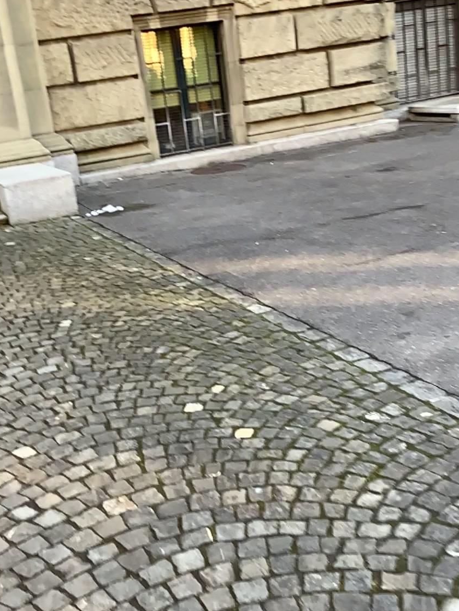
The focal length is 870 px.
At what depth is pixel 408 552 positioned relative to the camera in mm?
2493

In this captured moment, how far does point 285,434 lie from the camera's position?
129 inches

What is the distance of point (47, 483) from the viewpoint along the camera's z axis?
3119mm

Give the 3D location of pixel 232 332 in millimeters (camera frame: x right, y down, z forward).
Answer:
(13, 137, 4452)

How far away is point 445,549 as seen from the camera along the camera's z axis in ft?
8.18

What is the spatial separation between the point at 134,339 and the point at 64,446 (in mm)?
1167

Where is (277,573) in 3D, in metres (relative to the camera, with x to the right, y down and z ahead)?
(0.14, 0.76, 2.47)

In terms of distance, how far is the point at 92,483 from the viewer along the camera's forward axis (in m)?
3.08

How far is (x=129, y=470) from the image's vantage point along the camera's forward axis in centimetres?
314

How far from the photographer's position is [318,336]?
4.27 m

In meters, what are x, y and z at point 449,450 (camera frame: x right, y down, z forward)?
(0.76, 0.51, 3.06)

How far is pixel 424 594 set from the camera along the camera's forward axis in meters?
2.31

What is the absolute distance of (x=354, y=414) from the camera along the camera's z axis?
341cm
